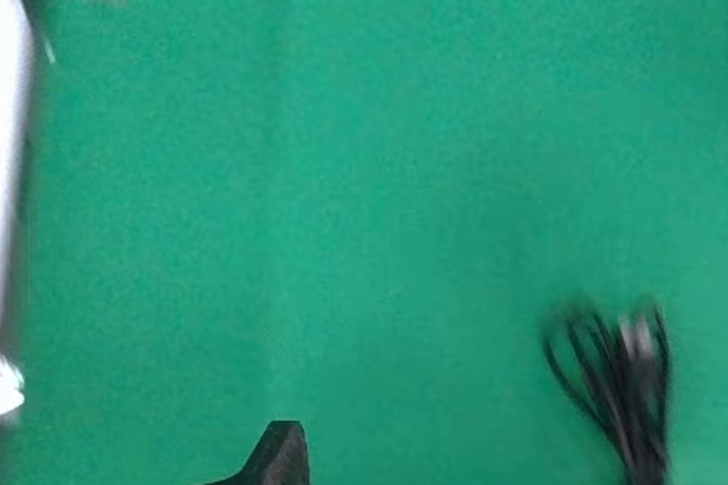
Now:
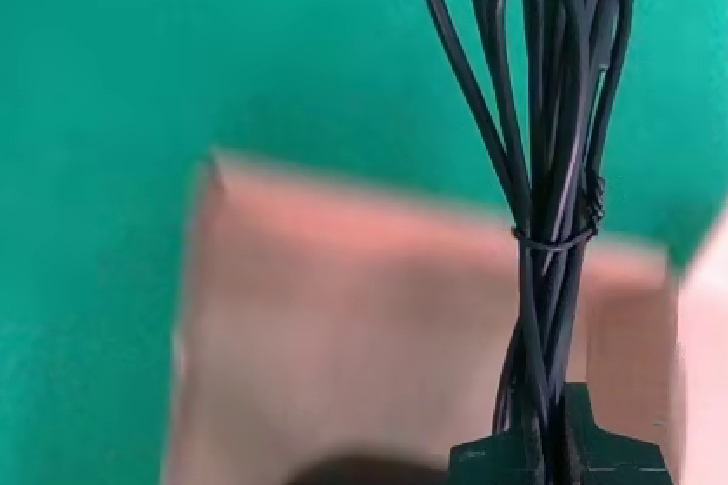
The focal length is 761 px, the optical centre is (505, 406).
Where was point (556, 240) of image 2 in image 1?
moved
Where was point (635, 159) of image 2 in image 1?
out of view
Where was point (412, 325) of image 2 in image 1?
out of view
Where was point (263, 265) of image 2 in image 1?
out of view
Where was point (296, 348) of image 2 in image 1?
out of view
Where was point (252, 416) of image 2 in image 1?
out of view
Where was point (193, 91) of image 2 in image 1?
out of view
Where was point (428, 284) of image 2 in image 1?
out of view
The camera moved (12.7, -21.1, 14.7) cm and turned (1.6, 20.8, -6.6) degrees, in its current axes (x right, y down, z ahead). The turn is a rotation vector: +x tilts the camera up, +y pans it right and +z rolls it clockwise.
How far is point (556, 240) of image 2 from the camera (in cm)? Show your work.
Match in image 1: it moved, so can't triangulate
Depth ≈ 13.6 cm
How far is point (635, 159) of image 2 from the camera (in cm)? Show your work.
Match in image 1: out of view, so can't triangulate
Depth ≈ 37.2 cm
